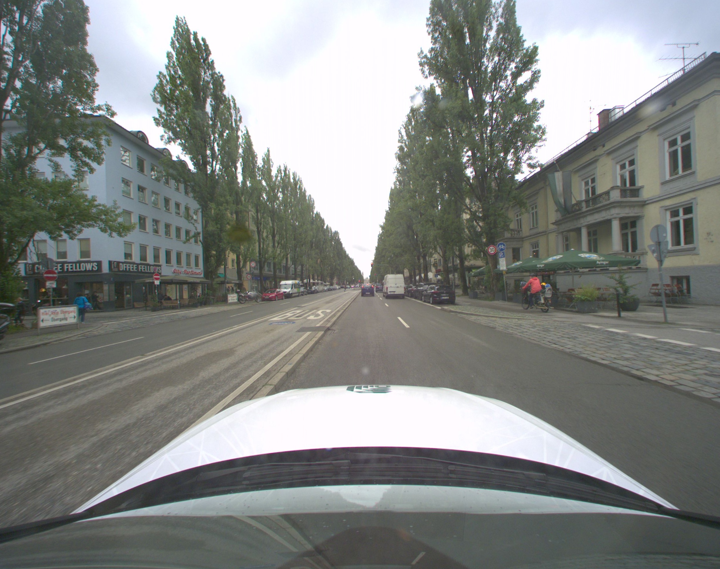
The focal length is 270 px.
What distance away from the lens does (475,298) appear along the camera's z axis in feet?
72.8

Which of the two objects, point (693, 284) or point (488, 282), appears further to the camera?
point (488, 282)

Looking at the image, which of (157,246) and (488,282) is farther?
(157,246)

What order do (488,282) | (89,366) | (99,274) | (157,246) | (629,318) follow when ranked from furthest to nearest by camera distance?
(157,246)
(99,274)
(488,282)
(629,318)
(89,366)

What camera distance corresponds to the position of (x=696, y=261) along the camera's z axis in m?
13.2

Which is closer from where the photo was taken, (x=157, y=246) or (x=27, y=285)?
(x=27, y=285)

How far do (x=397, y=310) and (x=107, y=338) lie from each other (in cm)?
1246

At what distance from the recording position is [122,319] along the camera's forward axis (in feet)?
54.0

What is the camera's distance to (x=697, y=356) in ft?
15.9

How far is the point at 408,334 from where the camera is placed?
8.10 meters

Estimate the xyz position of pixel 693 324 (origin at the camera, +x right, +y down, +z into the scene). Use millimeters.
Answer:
(9660, 1207, 7925)

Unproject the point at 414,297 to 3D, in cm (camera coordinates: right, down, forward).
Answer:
(503, 146, 2742)

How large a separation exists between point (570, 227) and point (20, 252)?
1258 inches

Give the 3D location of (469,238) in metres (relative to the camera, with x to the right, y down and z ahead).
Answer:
(8.31, -3.47, 21.55)

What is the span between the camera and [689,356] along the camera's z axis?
193 inches

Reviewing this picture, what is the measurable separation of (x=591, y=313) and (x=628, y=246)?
10.5 m

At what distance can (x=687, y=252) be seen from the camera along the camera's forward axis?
1350cm

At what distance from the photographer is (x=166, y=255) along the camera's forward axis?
3099 centimetres

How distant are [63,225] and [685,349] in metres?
24.8

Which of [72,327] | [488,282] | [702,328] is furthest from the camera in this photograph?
[488,282]

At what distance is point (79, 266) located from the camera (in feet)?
76.0

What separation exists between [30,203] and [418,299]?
77.8ft

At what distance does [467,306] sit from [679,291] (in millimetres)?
10654
